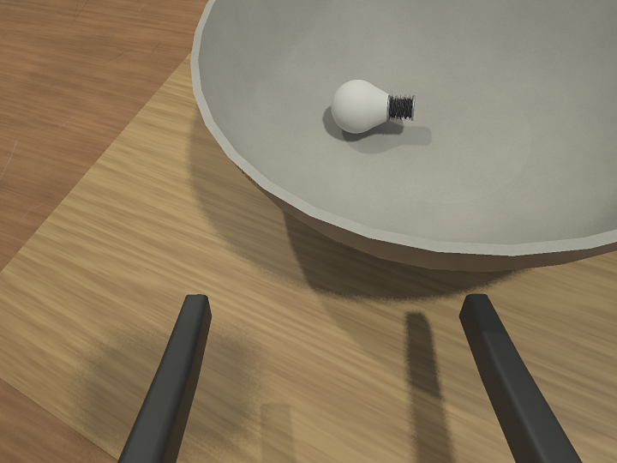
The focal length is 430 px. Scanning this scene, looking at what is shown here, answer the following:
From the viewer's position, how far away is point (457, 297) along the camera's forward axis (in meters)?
0.171

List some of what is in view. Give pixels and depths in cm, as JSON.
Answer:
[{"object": "bulb", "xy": [367, 106], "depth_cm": 19.3}, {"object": "bowl", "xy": [467, 142], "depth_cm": 20.2}]

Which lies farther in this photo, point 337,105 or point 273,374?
point 337,105

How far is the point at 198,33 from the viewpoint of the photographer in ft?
0.545

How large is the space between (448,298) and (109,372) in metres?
0.141

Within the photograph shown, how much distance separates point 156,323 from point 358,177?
4.36 inches

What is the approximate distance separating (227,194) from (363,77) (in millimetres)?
96

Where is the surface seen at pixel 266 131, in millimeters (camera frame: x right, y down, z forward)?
(-18, -44, 189)

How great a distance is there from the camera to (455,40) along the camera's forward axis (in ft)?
0.749

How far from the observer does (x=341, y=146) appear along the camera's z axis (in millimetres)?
210

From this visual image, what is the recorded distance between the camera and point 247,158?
0.156 meters

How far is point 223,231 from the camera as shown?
0.203 meters

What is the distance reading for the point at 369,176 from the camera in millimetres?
201

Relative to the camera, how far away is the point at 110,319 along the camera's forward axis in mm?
189

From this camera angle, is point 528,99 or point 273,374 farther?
point 528,99

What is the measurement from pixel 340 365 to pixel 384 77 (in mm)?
151

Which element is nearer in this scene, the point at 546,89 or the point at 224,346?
the point at 224,346

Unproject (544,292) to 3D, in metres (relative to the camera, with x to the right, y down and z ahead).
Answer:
(0.091, 0.024, 0.166)
